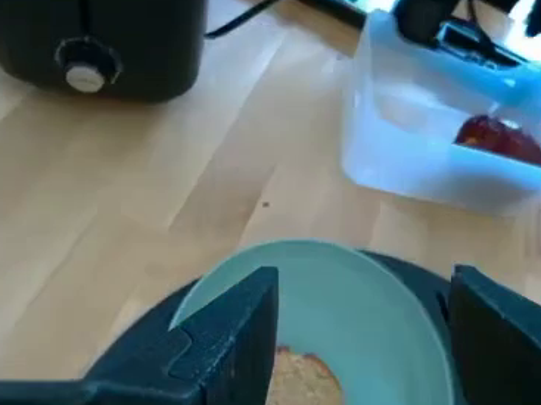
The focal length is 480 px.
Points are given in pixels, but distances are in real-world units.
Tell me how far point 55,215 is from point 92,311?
72mm

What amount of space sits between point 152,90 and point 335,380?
0.242 metres

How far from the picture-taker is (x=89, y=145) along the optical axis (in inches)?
14.19

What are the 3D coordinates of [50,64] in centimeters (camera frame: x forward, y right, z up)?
(33.7, -14.9, 9.4)

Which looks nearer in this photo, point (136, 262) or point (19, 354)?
point (19, 354)

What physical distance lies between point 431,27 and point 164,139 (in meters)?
0.299

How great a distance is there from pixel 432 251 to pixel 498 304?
0.318m

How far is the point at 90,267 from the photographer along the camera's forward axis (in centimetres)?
31.5

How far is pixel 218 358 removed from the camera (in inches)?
2.56

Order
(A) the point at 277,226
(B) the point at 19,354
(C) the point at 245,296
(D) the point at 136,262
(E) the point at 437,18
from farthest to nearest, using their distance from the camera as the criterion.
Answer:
(E) the point at 437,18 > (A) the point at 277,226 > (D) the point at 136,262 > (B) the point at 19,354 > (C) the point at 245,296

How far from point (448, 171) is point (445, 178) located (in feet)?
0.039

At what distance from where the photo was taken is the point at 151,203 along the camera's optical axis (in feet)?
1.142

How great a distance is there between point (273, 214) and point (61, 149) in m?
0.159

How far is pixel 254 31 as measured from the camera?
46.8 centimetres

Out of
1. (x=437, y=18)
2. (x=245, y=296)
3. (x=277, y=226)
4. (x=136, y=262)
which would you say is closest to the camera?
(x=245, y=296)

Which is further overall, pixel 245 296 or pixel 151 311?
pixel 151 311

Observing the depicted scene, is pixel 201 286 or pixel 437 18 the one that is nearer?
pixel 201 286

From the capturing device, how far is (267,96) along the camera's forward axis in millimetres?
427

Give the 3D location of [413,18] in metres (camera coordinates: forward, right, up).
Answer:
(0.478, 0.147, 0.190)

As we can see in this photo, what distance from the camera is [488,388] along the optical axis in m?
0.080

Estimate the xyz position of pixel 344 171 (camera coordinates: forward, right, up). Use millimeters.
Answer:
(405, 63, 26)

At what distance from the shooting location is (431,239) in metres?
0.388

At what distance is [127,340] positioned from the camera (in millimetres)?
295
